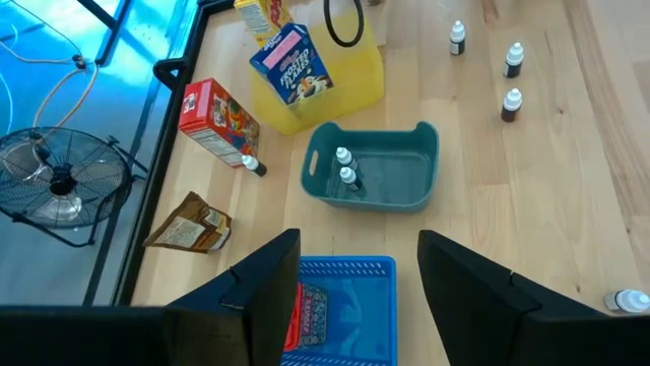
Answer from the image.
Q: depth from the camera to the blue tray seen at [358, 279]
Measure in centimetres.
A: 38.0 cm
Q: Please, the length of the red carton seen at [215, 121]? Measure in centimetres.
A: 11.4 cm
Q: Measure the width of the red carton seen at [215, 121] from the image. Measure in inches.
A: 3.1 in
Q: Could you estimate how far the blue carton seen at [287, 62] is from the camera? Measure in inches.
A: 15.9 in
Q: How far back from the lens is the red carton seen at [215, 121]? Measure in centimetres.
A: 42.3 cm
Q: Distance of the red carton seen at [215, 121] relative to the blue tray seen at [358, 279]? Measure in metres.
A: 0.265 m
